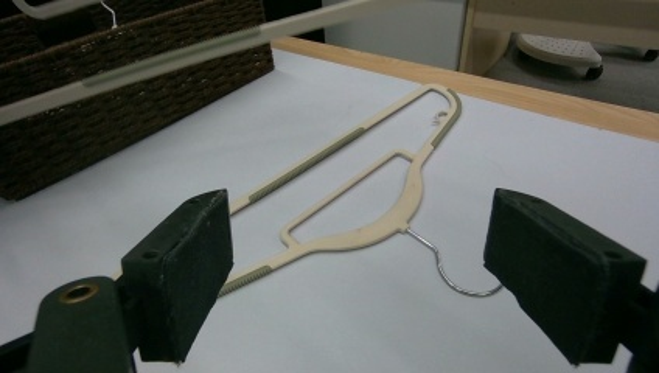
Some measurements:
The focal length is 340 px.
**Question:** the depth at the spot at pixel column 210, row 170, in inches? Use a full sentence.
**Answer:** The z-distance from the camera to the spot at pixel column 210, row 170 is 14.2 in.

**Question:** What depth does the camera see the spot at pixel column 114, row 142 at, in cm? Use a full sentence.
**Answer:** Looking through the camera, the spot at pixel column 114, row 142 is about 39.3 cm away.

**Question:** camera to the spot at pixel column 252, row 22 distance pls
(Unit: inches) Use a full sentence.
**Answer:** The spot at pixel column 252, row 22 appears at a camera distance of 18.7 in.

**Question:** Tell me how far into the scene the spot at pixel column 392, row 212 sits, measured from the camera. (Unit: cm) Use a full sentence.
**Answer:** The depth of the spot at pixel column 392, row 212 is 28.6 cm.

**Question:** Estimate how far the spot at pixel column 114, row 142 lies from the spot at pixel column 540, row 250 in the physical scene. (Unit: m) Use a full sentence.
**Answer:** The Euclidean distance from the spot at pixel column 540, row 250 to the spot at pixel column 114, row 142 measures 0.440 m.

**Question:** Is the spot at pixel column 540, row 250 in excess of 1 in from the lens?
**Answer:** Yes.

